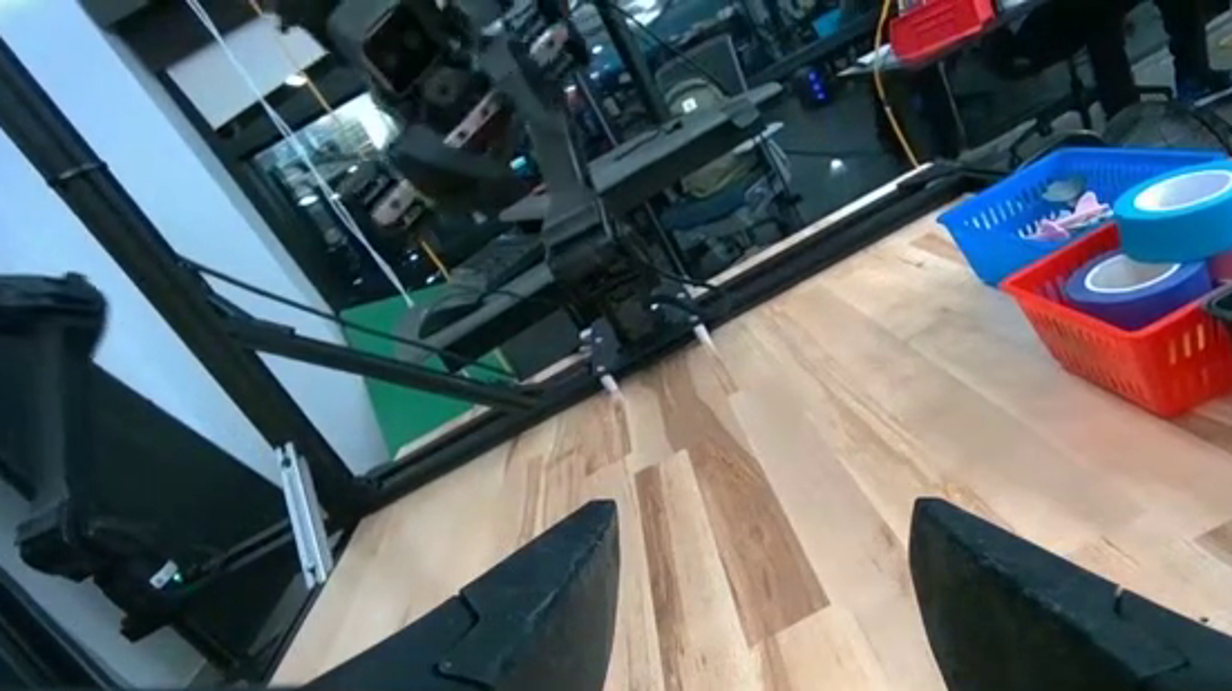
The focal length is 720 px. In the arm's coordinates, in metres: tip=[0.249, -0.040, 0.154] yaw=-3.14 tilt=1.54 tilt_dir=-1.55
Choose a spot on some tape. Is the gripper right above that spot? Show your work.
Tape: at (1190, 206)
Spot straight below the gripper: below the image
Offset right in the image ≈ 0.194 m
Offset up in the image ≈ 0.246 m
Image right, in the arm's axes = (cos(yaw), sin(yaw)) = (cos(-3.14), sin(-3.14)) = (-1.000, -0.002)
Image up, in the arm's axes = (-sin(yaw), cos(yaw)) = (0.002, -1.000)
Move = offset right × image right + offset up × image up = 0.194 × (-1.000, -0.002) + 0.246 × (0.002, -1.000) = (-0.194, -0.246) m
New position = tip + move = (0.249, -0.040) + (-0.194, -0.246) = (0.055, -0.286) m
Distance to move = √((-0.194)² + (-0.246)²) = 0.313 m
Lined up (within 0.02 m)? 0.313 ≥ 0.02, so no
